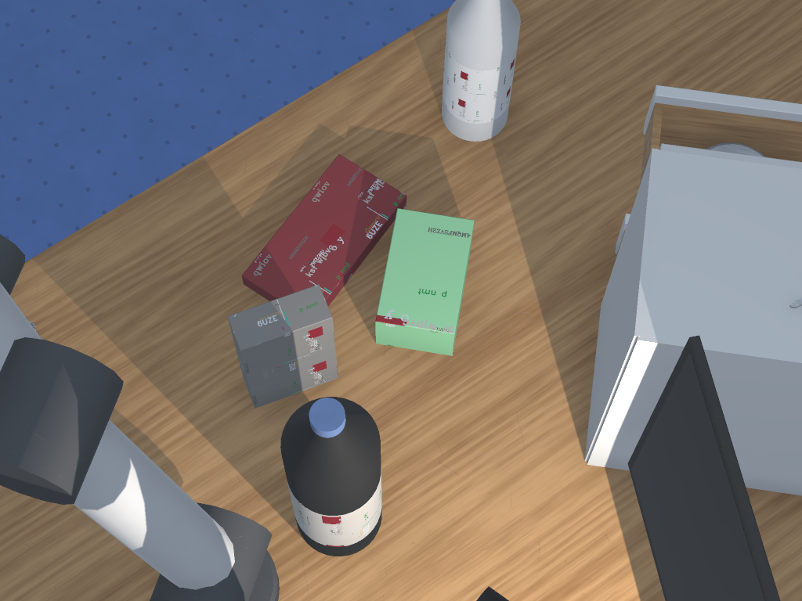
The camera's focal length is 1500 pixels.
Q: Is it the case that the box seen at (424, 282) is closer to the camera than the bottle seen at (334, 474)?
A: nope
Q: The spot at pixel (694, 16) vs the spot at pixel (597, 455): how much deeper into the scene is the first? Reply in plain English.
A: The depth of the spot at pixel (694, 16) minus the depth of the spot at pixel (597, 455) comes out to 0.8ft.
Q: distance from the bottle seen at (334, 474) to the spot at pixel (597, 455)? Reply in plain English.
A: The distance from the bottle seen at (334, 474) to the spot at pixel (597, 455) is 1.1ft.
